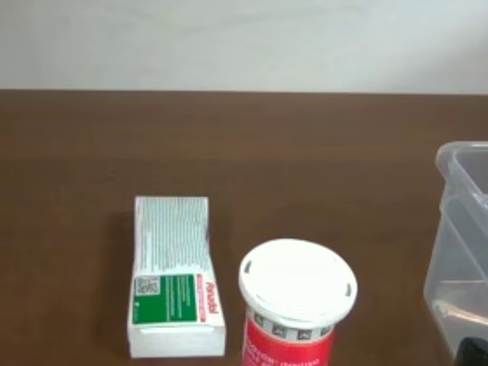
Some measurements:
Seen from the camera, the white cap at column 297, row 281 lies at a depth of six inches.
